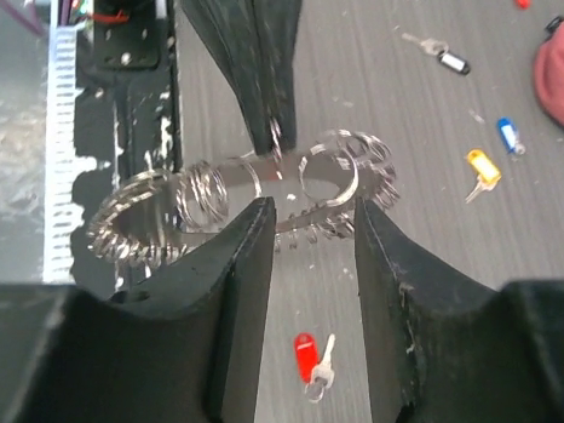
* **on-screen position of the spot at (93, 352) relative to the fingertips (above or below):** below
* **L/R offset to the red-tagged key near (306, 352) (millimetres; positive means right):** -12
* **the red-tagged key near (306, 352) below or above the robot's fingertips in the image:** below
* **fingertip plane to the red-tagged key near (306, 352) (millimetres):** 71
